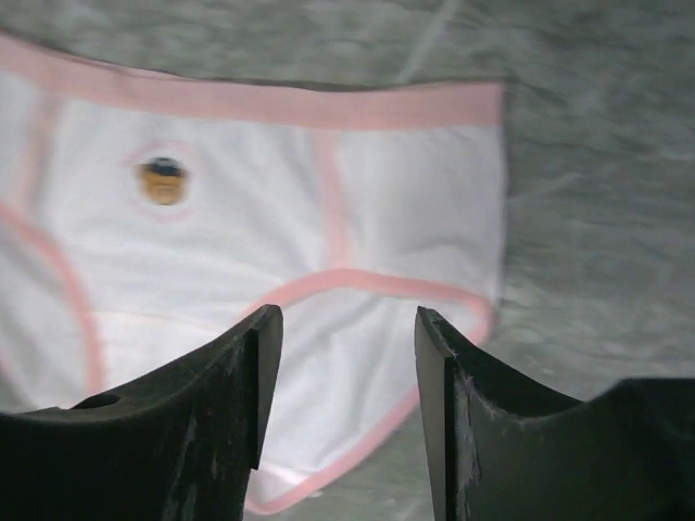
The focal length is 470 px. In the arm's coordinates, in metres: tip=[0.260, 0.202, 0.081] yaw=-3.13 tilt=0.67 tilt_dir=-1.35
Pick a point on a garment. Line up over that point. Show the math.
Garment: pixel (133, 203)
Where the gripper would land: (381, 264)
Offset right in the image ≈ -0.122 m
Offset up in the image ≈ 0.027 m
Image right, in the arm's axes = (cos(yaw), sin(yaw)) = (cos(-3.13), sin(-3.13)) = (-1.000, -0.012)
Image up, in the arm's axes = (-sin(yaw), cos(yaw)) = (0.012, -1.000)
Move = offset right × image right + offset up × image up = -0.122 × (-1.000, -0.012) + 0.027 × (0.012, -1.000) = (0.122, -0.026) m
New position = tip + move = (0.260, 0.202) + (0.122, -0.026) = (0.382, 0.176) m
Length of the move = √(0.122² + (-0.026)²) = 0.125 m
Lined up before the move (within 0.02 m)? 0.125 ≥ 0.02, so no
